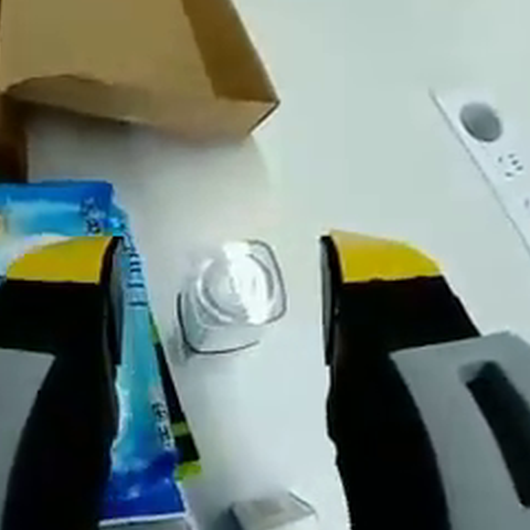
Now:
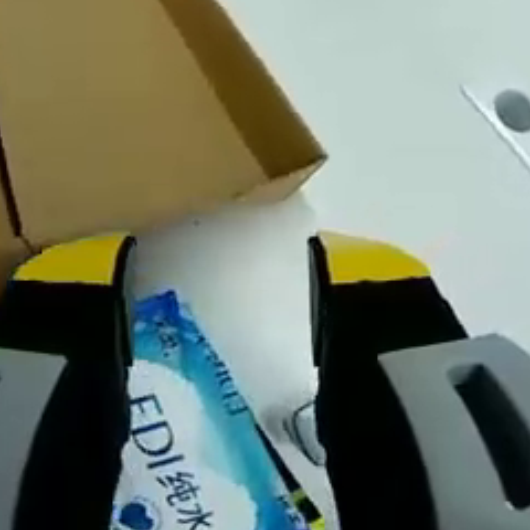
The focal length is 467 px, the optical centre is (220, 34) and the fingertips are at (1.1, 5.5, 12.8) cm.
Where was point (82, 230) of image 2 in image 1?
[44, 85]
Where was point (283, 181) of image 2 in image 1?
[231, 109]
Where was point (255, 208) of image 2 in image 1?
[210, 141]
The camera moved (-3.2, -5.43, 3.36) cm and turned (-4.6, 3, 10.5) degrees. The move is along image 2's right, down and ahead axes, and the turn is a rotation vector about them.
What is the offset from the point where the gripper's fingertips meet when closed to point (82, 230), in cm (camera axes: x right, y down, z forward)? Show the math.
Same point in image 1: (44, 85)
Lens distortion: too large to triangulate
Depth by eye ≈ 18.1 cm
Right of the camera ≈ -5.9 cm
Down from the camera ≈ 8.4 cm
Offset = (right, down, depth) - fingertips = (-5.9, 8.4, 18.1) - (1.1, 5.5, 12.8) = (-7.0, 2.9, 5.3) cm
Is that point where the fingertips would close? no
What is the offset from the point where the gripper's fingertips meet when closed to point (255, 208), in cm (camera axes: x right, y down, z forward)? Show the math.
Same point in image 1: (210, 141)
Lens distortion: too large to triangulate
Depth by eye ≈ 26.6 cm
Right of the camera ≈ 2.1 cm
Down from the camera ≈ 10.5 cm
Offset = (right, down, depth) - fingertips = (2.1, 10.5, 26.6) - (1.1, 5.5, 12.8) = (1.0, 5.0, 13.8) cm
Is that point where the fingertips would close? no
